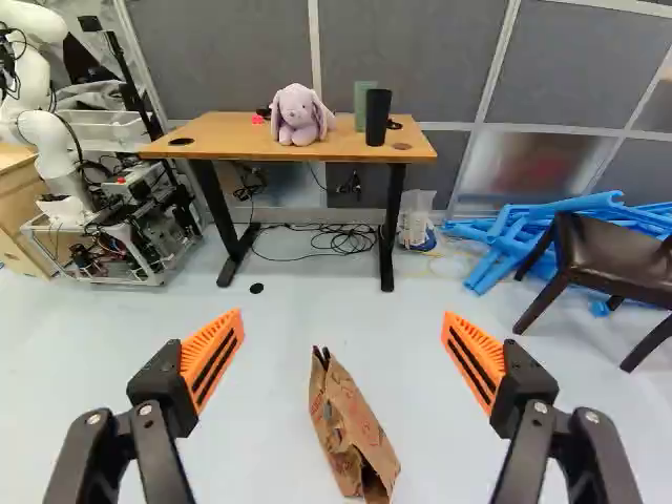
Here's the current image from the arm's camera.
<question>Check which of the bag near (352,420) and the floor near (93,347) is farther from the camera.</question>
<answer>the floor</answer>
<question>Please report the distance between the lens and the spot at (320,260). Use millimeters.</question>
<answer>1481 mm</answer>
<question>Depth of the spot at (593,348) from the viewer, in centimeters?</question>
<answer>108.5 cm</answer>
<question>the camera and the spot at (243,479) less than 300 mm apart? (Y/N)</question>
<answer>N</answer>
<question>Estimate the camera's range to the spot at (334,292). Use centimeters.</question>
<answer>130.3 cm</answer>
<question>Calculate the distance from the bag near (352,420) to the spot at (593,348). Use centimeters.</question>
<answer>117.2 cm</answer>
